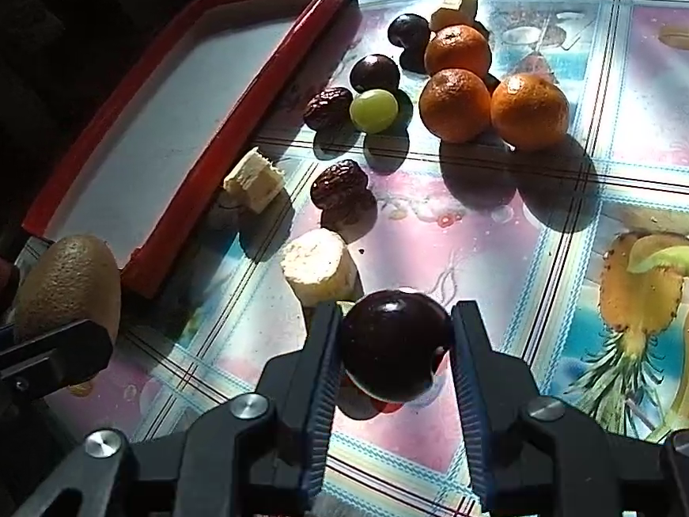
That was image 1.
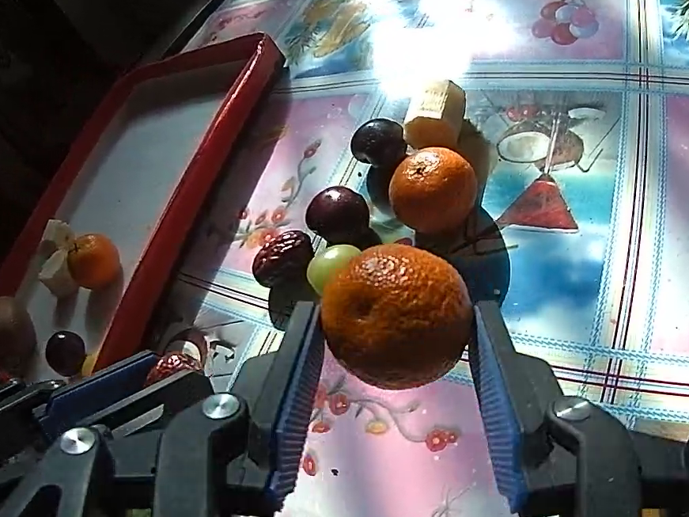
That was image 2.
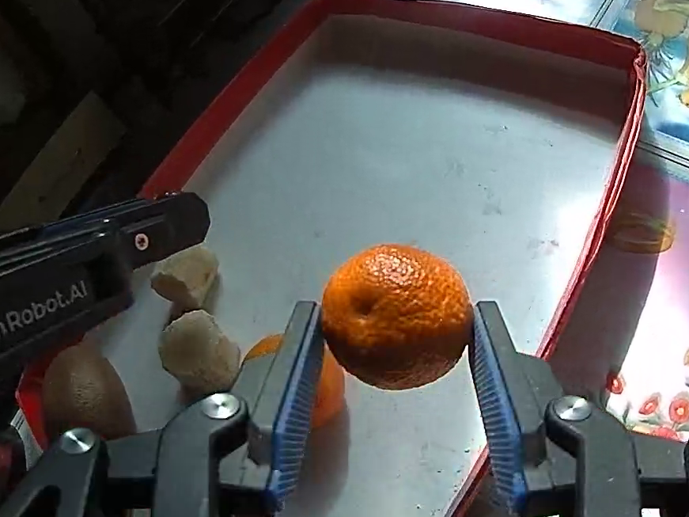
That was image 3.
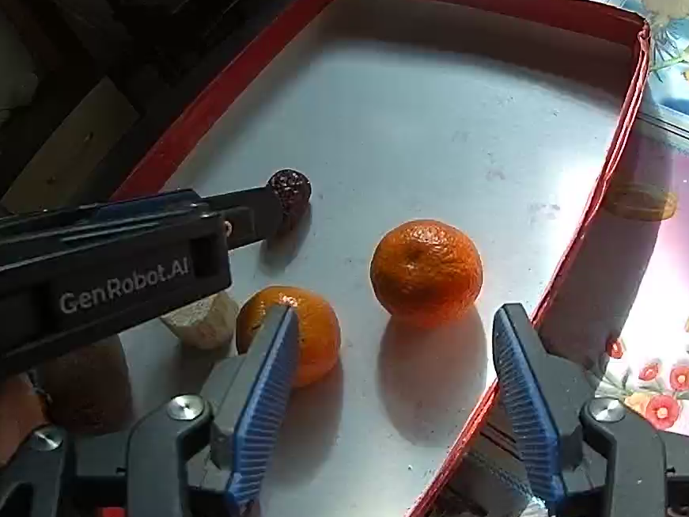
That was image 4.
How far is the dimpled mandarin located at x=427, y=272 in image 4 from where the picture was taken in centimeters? Roughly 14.8 centimeters.
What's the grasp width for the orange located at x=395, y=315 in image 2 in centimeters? Roughly 3.6 centimeters.
